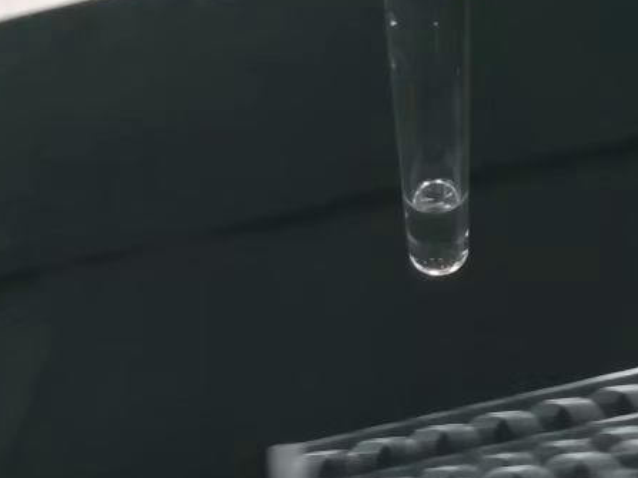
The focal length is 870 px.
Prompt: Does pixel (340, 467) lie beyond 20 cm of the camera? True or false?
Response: true

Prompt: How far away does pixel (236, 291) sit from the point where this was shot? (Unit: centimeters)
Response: The camera is 52.1 cm from pixel (236, 291).

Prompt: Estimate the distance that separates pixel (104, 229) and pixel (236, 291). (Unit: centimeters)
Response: It's about 12.1 cm.

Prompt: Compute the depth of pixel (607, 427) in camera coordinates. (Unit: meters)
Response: 0.369 m, roughly.

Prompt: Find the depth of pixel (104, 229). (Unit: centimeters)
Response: Maybe 58.7 cm.

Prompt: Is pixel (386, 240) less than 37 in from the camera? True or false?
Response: true

